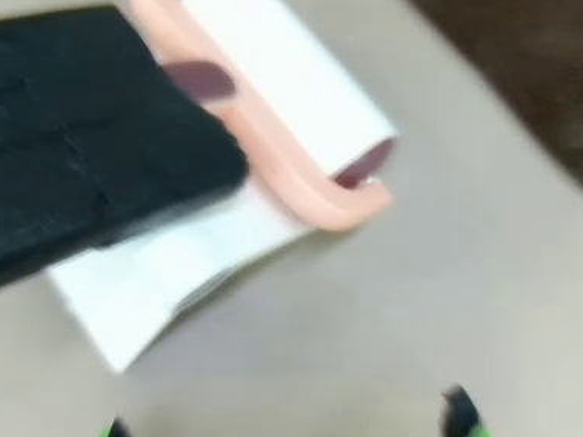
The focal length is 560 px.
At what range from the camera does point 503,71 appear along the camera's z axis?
0.26m

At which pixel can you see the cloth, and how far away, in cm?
[554, 2], 26.7 cm

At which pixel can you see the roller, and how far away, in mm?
[276, 94], 207 mm

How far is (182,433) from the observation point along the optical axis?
0.789 ft

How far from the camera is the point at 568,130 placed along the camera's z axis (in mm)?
255

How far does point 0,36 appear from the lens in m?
0.14

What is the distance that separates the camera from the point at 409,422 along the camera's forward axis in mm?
242

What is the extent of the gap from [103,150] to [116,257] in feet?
0.26

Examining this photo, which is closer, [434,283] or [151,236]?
[151,236]

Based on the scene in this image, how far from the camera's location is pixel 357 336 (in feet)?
0.82

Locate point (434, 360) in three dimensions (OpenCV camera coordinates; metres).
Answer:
(0.067, 0.065, 0.247)

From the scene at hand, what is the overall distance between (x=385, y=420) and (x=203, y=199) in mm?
147

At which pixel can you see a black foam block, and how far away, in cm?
(59, 139), 13.4 cm

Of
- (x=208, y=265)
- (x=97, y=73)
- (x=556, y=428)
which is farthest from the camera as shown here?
(x=556, y=428)

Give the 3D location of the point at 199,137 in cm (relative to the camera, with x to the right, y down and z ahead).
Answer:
(-2.7, -2.4, 16.2)

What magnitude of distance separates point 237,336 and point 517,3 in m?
0.22

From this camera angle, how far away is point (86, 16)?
0.543 ft

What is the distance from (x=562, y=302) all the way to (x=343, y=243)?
0.373 feet

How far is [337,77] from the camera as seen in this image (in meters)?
0.21

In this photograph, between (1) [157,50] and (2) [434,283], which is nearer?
(1) [157,50]
